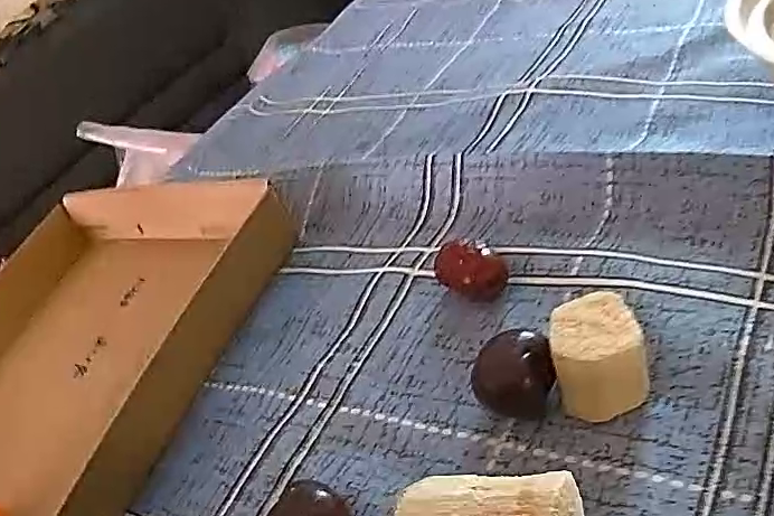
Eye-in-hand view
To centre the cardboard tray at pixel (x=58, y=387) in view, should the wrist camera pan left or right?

left

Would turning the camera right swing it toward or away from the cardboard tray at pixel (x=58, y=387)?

away from

